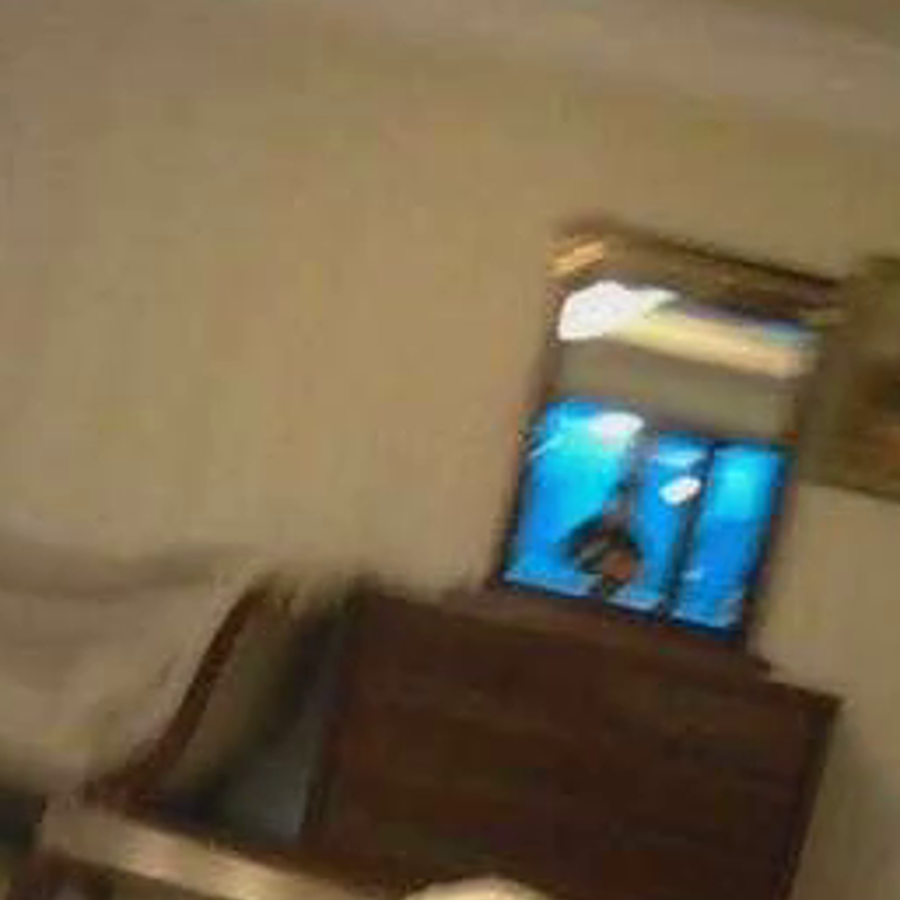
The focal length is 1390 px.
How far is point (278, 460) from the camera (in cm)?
360.0
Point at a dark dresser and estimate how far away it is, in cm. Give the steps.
Location: (614, 765)
Edge pixels: (334, 717), (808, 816)
Size in the image = √((808 − 334)² + (816 − 717)²) = 484 px
True size ≈ 109.5 cm
Distance = focal length × true size / size in the image = 1390 × 109.5 / 484 = 314.5 cm
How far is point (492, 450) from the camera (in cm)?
357.1
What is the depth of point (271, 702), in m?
3.243
